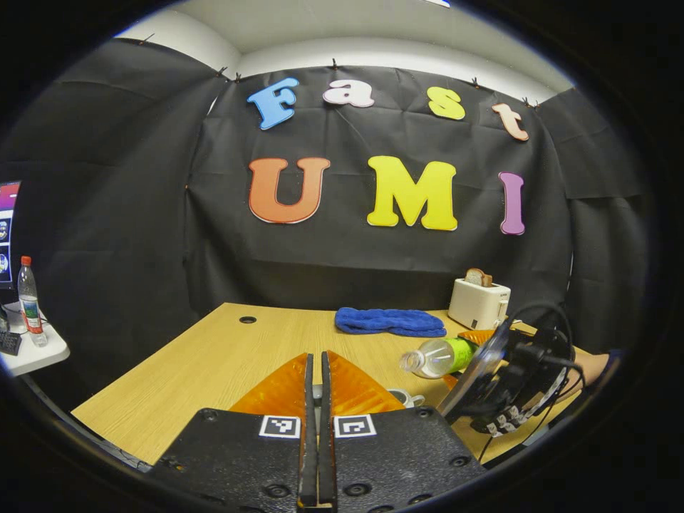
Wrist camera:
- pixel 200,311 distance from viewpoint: 74.5 cm
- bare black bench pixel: not in view
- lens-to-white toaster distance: 58.3 cm
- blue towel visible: true
